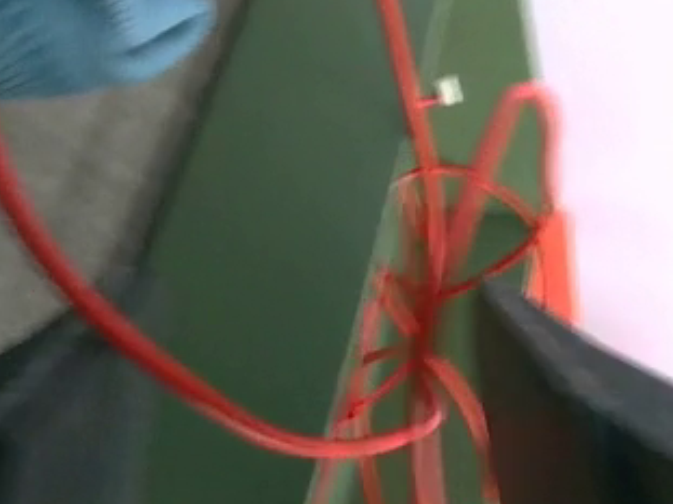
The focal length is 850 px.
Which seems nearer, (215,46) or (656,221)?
(215,46)

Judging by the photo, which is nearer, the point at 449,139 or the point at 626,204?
the point at 449,139

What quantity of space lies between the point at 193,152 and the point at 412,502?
0.601 feet

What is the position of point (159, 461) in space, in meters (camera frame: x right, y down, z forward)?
(-0.036, 0.042, 0.174)

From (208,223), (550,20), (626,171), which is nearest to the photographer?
(208,223)

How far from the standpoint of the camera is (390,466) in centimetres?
34.1

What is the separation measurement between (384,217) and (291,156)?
0.030 m

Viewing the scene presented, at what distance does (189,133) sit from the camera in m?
0.218

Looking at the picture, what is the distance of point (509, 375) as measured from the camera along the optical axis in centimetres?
11.6

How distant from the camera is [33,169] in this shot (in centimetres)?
16.6

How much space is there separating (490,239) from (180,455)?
23.5 centimetres

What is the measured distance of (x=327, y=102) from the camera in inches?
8.08

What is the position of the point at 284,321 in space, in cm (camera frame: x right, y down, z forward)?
(-1.1, 1.4, 18.0)

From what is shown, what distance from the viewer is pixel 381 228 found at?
185 mm

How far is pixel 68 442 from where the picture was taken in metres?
0.096

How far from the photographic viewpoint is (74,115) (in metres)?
0.176
